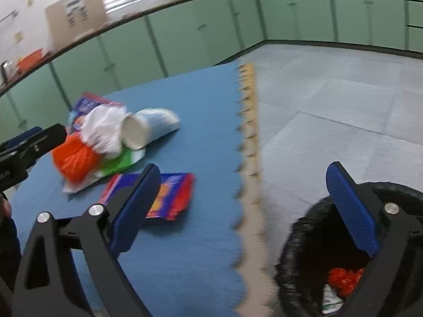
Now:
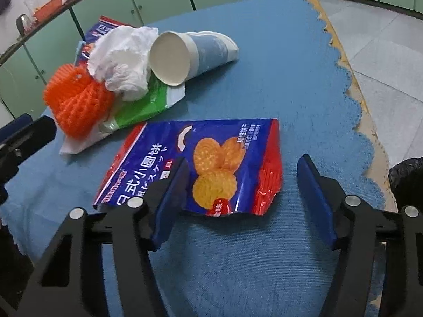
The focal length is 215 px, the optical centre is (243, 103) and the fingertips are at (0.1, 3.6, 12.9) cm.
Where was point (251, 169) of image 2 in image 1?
[169, 198]
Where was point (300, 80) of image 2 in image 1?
[214, 145]
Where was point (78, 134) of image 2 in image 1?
[77, 180]
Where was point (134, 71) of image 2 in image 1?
[112, 139]
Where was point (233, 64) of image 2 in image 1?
[177, 131]
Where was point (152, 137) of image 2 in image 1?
[124, 183]
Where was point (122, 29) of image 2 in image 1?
[102, 107]
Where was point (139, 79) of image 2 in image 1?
[115, 145]
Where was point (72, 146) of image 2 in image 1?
[72, 188]
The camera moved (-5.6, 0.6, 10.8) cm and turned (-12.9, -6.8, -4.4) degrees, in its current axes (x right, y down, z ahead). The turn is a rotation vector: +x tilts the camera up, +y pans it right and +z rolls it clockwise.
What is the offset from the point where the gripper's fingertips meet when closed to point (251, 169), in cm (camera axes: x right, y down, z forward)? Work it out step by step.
Match in image 1: (169, 198)
Lens distortion: too large to triangulate
Depth by eye ≈ 10.7 cm
Right of the camera = (x − centre x) × depth ÷ focal length = (251 − 243) × 10.7 ÷ 215 = 0.4 cm
Down from the camera = (y − centre y) × depth ÷ focal length = (169 − 103) × 10.7 ÷ 215 = 3.3 cm
From the fingertips = (right, down, depth) − fingertips = (0.4, 3.3, 10.7) − (0.1, 3.6, 12.9) = (0.3, -0.3, -2.2) cm
Would the fingertips close on that exact spot? yes
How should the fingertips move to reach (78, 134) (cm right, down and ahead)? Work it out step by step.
Match in image 1: (77, 180)
Lens distortion: too large to triangulate
Depth by eye ≈ 15.5 cm
Right of the camera ≈ -15.4 cm
Down from the camera ≈ 2.9 cm
From the fingertips = (right, down, depth) − fingertips = (-15.4, 2.9, 15.5) − (0.1, 3.6, 12.9) = (-15.5, -0.7, 2.6) cm
Would the fingertips close on that exact spot? no
